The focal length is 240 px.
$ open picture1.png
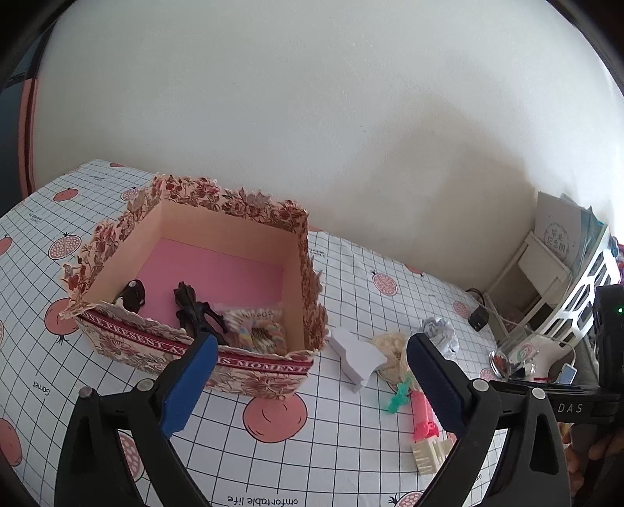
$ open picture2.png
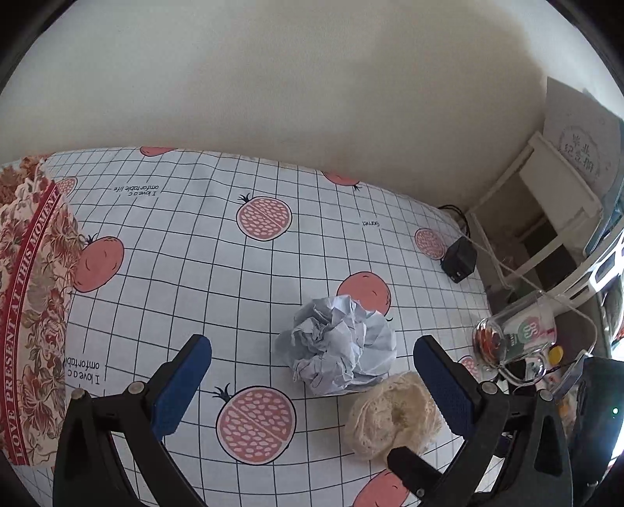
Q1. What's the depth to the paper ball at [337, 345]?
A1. Approximately 0.154 metres.

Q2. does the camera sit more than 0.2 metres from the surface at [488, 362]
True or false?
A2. true

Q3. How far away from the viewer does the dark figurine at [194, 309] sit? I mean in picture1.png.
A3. It's roughly 0.251 metres from the lens.

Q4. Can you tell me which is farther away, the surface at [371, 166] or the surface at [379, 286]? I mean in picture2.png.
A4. The surface at [371, 166], by depth.

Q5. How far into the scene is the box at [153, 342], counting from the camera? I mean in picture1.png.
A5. About 0.150 metres.

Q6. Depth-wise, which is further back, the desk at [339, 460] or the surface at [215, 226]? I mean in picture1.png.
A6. The surface at [215, 226] lies farther out.

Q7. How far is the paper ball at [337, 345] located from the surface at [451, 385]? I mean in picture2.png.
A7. I'd say 0.091 metres.

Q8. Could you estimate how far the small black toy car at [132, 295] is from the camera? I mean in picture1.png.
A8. It's about 0.224 metres away.

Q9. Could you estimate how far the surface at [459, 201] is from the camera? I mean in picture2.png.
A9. 0.479 metres, roughly.

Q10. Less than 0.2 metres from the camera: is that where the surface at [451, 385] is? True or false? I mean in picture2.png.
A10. true

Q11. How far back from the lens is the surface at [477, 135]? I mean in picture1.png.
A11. 0.425 metres or so.

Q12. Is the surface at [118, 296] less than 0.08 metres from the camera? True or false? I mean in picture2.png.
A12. false

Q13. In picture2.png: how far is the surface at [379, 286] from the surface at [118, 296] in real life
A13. That's roughly 0.276 metres.

